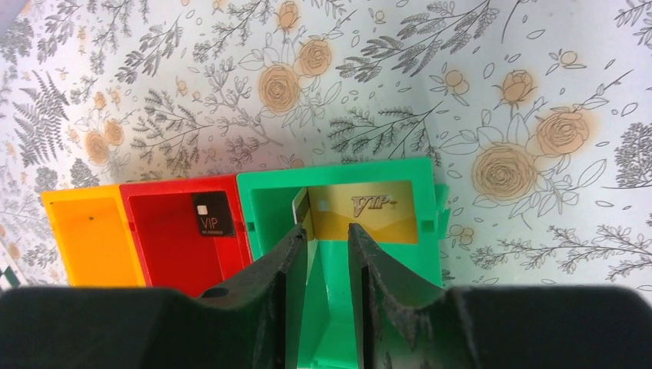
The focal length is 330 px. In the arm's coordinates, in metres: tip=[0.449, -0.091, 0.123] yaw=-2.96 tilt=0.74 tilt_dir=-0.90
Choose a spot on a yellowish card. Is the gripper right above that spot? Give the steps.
Yellowish card: pixel (374, 204)
Going straight down, the gripper lands at: (381, 186)
Gap right in the picture: about -0.004 m
Gap up in the picture: about -0.013 m
Picture right, in the arm's axes = (cos(yaw), sin(yaw)) = (cos(-2.96), sin(-2.96)) = (-0.984, -0.181)
Picture up, in the arm's axes = (-sin(yaw), cos(yaw)) = (0.181, -0.984)
Move = gap right * picture right + gap up * picture up = -0.004 * (-0.984, -0.181) + (-0.013) * (0.181, -0.984) = (0.002, 0.014) m
New position = tip + move = (0.449, -0.091) + (0.002, 0.014) = (0.451, -0.077) m
Distance to move = sqrt(0.002^2 + 0.014^2) = 0.014 m
Lined up (within 0.02 m)? 0.014 < 0.02, so yes
